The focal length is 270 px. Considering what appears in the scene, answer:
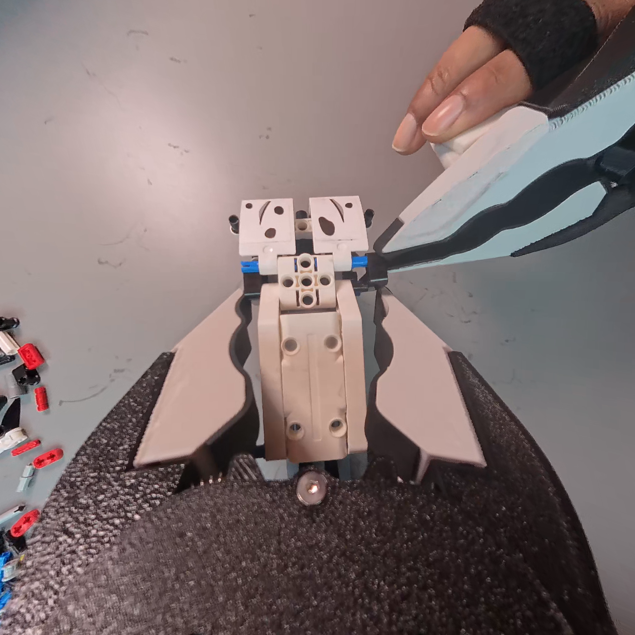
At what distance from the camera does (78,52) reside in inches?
8.32

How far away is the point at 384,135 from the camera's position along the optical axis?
209mm

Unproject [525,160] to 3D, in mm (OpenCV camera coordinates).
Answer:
(71, -53, 91)

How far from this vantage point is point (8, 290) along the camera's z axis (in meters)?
0.188

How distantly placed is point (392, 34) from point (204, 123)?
6.73 inches

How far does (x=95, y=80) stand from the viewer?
209mm

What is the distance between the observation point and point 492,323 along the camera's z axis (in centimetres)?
19.3

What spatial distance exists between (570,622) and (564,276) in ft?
0.748

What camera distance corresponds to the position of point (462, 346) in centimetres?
19.1

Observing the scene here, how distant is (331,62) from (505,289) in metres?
0.226

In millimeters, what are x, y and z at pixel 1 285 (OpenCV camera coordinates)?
(-224, -23, 189)

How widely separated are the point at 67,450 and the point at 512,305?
0.324 meters

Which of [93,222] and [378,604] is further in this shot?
[93,222]

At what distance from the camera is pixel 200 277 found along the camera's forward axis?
0.634 feet

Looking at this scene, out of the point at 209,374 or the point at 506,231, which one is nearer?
the point at 209,374

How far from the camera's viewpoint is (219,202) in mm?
200

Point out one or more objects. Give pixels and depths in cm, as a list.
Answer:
- blue pin (359,261): 11.6 cm
- grey table (137,137): 20.5 cm
- white lego assembly (309,378): 10.0 cm

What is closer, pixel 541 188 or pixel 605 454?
pixel 541 188
